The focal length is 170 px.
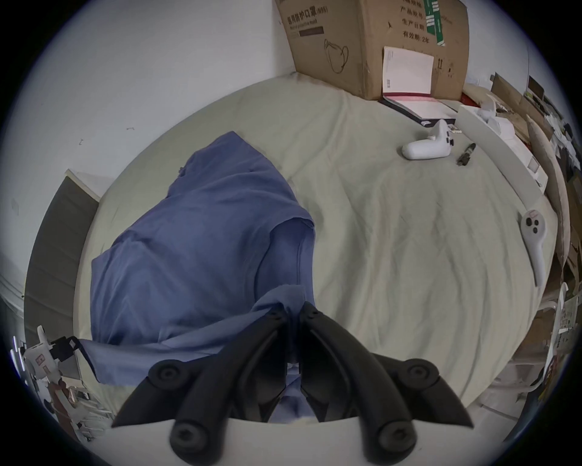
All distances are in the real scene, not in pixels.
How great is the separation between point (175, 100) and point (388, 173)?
0.98 metres

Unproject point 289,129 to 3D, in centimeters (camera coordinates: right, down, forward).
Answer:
(-0.3, -21.4, 31.2)

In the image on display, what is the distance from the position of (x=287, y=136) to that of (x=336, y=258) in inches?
9.99

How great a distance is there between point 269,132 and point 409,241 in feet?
1.07

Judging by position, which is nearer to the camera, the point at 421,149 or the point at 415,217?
the point at 415,217

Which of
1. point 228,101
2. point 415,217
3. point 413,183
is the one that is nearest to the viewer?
point 415,217

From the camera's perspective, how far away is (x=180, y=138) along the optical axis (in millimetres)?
484

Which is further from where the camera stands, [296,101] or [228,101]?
[228,101]

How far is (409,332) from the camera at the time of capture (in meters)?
0.12

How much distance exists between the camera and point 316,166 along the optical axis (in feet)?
0.80

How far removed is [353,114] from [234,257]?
0.37 meters

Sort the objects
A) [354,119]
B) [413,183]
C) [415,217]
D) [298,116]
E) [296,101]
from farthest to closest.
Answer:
[296,101] → [298,116] → [354,119] → [413,183] → [415,217]

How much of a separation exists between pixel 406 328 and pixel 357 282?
0.230 ft

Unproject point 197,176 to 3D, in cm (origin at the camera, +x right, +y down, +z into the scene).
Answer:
(-17.0, -10.3, 27.4)

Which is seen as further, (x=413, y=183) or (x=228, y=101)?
(x=228, y=101)

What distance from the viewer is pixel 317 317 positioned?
8.4cm

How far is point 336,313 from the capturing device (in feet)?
0.49

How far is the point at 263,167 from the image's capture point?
9.86 inches

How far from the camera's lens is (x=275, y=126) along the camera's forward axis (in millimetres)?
330

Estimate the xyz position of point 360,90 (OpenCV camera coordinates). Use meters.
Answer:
(0.191, -0.390, 0.337)

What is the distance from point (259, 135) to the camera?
0.33 metres

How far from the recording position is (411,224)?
17.1cm

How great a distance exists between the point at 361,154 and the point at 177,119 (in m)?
0.94
